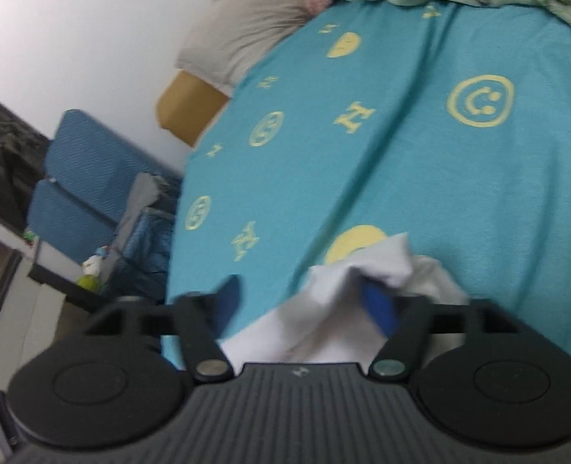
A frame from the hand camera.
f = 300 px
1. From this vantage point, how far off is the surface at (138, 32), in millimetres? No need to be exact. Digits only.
807
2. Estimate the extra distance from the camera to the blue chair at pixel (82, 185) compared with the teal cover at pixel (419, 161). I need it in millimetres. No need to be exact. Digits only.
883
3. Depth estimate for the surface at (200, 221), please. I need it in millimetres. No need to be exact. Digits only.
518
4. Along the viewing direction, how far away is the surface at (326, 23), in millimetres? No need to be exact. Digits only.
575
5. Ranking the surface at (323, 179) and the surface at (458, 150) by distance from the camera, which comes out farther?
surface at (323, 179)
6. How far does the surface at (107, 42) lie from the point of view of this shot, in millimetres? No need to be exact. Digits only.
803
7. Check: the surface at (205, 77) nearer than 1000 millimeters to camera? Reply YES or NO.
YES.
